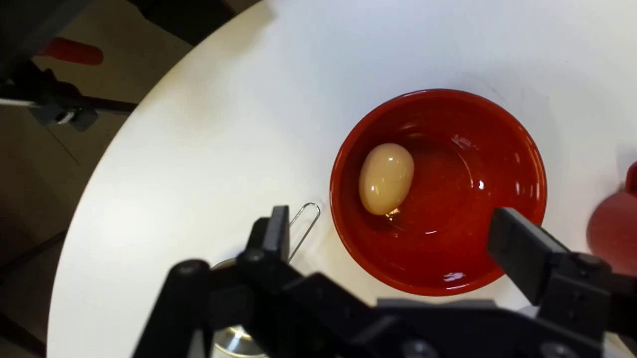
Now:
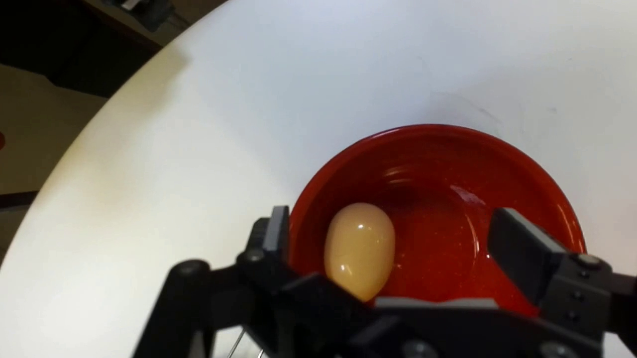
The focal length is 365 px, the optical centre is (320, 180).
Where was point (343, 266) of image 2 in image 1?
[373, 187]
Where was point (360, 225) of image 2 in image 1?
[390, 158]
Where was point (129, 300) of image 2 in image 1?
[200, 195]
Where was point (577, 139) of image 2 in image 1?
[560, 120]
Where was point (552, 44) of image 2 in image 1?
[555, 46]
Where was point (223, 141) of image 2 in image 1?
[293, 83]
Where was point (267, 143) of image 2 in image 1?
[326, 90]
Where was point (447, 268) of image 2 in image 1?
[446, 203]
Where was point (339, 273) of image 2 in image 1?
[370, 192]
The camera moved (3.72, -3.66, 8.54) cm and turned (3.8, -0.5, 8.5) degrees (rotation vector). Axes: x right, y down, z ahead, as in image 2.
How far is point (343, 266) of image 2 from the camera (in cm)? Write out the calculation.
Match in image 1: (373, 187)
Lens distortion: small
Without the rotation = (373, 187) rotated by (-3.8, 0.5, -8.5) degrees = (379, 203)
Disparity in y = 203 - 266 = -63 px
Pixels from centre = 203 - 180 = 23 px
Depth = (focal length * move down - pixels from centre * move ahead) / disparity = (365 * (-3.66) - 23 * 8.54) / (-63) = (-1335.9 - 196.42) / (-63) = -1532.32 / (-63) = 24.3 cm
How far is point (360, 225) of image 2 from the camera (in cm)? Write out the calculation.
Match in image 1: (390, 158)
Lens distortion: small
Without the rotation = (390, 158) rotated by (-3.8, 0.5, -8.5) degrees = (391, 172)
Disparity in y = 172 - 225 = -53 px
Pixels from centre = 172 - 180 = -8 px
Depth = (focal length * move down - pixels from centre * move ahead) / disparity = (365 * (-3.66) - (-8) * 8.54) / (-53) = (-1335.9 - (-68.32)) / (-53) = -1267.58 / (-53) = 23.9 cm
